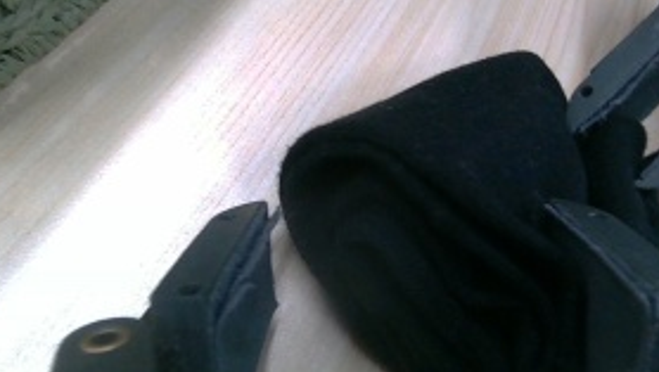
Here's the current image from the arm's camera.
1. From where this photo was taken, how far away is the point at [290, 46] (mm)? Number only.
146
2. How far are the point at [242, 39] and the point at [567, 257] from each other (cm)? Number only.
10.1
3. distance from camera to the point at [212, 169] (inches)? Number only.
4.8
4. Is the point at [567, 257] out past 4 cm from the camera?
Yes
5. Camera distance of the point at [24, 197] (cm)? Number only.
10.7
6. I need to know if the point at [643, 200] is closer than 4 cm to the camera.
No
